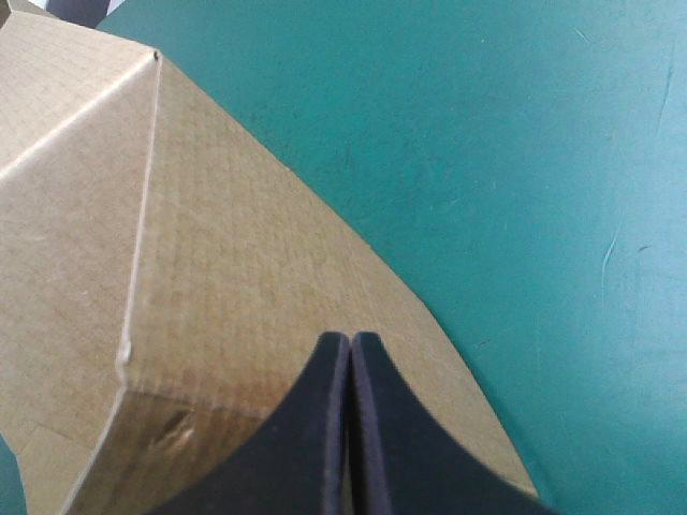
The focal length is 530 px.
Not the pixel distance, the real one: how far is the point at (x=205, y=49) from the point at (x=481, y=106)? Measure in cm. Answer in a sentence. Answer: Between the point at (x=205, y=49) and the point at (x=481, y=106), the distance is 36.9 centimetres.
Which of the point at (x=194, y=58) or the point at (x=580, y=277) is the shorter distance from the camera? Answer in a sentence. Answer: Looking at the point at (x=194, y=58) and the point at (x=580, y=277), what sits nearer the lens is the point at (x=580, y=277).
Estimate the distance between the camera and the point at (x=573, y=199). Measure in cm. Answer in a sentence. Answer: From the lens, the point at (x=573, y=199) is about 24.6 centimetres away.
Is the point at (x=205, y=49) or is the point at (x=674, y=263) the farther one from the camera? Answer in a sentence. Answer: Comparing the point at (x=205, y=49) with the point at (x=674, y=263), the object at greater depth is the point at (x=205, y=49).
Would you say the point at (x=481, y=106) sits under 13 centimetres away from the camera? (Y/N) Answer: N
What's the distance to the point at (x=639, y=407) from the camera position? Measure in cm. Answer in a sentence. Answer: The distance between the lens and the point at (x=639, y=407) is 20.4 centimetres.
